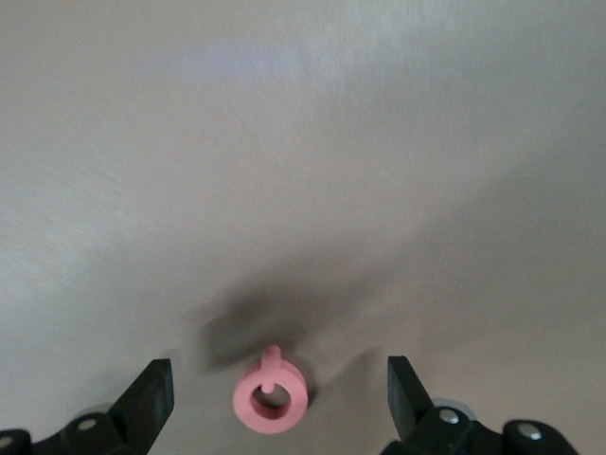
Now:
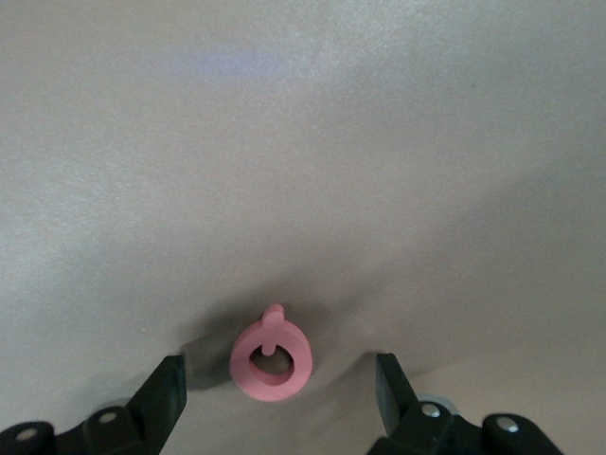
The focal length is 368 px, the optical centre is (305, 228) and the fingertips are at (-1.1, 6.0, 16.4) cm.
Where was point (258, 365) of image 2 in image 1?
[258, 399]
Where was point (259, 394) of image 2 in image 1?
[260, 428]
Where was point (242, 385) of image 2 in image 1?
[245, 420]
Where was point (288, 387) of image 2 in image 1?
[287, 420]
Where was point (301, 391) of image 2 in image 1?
[300, 422]
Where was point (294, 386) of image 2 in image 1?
[293, 419]
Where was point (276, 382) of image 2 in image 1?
[276, 415]
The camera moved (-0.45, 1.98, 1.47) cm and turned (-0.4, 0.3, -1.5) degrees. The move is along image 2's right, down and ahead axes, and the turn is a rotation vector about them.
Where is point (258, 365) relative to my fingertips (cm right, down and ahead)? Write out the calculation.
Same point in image 1: (258, 399)
Lens distortion: small
Without the rotation = (258, 399) rotated by (0.4, -0.3, 1.5) degrees = (252, 395)
Shift in y = 395 − 365 = 30 px
Pixels from centre = 395 − 228 = 167 px
Depth = (focal length × move down − pixels from centre × move ahead) / shift = (368 × 1.98 − 167 × 1.47) / 30 = (728.64 − 245.49) / 30 = 483.15 / 30 = 16.1 cm
Right of the camera = (x − centre x) × depth / focal length = (258 − 305) × 16.1 / 368 = -2.1 cm
Down from the camera = (y − centre y) × depth / focal length = (365 − 228) × 16.1 / 368 = 6.0 cm
From the fingertips = (right, down, depth) − fingertips = (-2.1, 6.0, 16.1) − (-1.1, 6.0, 16.4) = (-1.0, 0.0, -0.3) cm
Would the fingertips close on that exact spot? yes
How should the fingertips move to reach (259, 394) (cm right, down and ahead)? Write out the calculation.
Same point in image 1: (260, 428)
Lens distortion: small
Without the rotation = (260, 428) rotated by (0.4, -0.3, 1.5) degrees = (253, 424)
Shift in y = 424 − 394 = 30 px
Pixels from centre = 424 − 228 = 196 px
Depth = (focal length × move down − pixels from centre × move ahead) / shift = (368 × 1.98 − 196 × 1.47) / 30 = (728.64 − 288.12) / 30 = 440.52 / 30 = 14.7 cm
Right of the camera = (x − centre x) × depth / focal length = (259 − 305) × 14.7 / 368 = -1.8 cm
Down from the camera = (y − centre y) × depth / focal length = (394 − 228) × 14.7 / 368 = 6.6 cm
From the fingertips = (right, down, depth) − fingertips = (-1.8, 6.6, 14.7) − (-1.1, 6.0, 16.4) = (-0.7, 0.6, -1.7) cm
Would the fingertips close on that exact spot? yes
